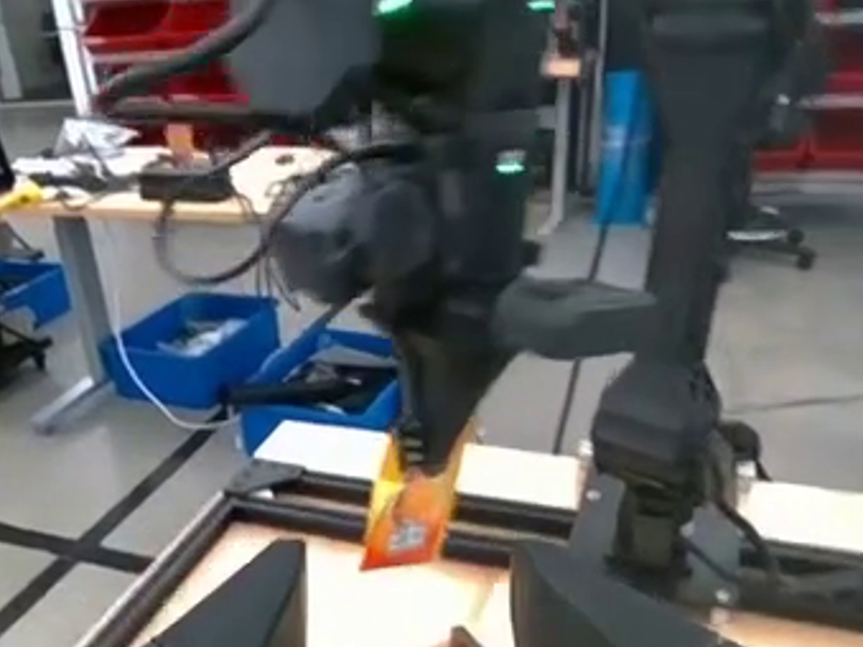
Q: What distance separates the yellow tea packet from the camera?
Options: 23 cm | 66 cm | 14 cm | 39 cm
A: 39 cm
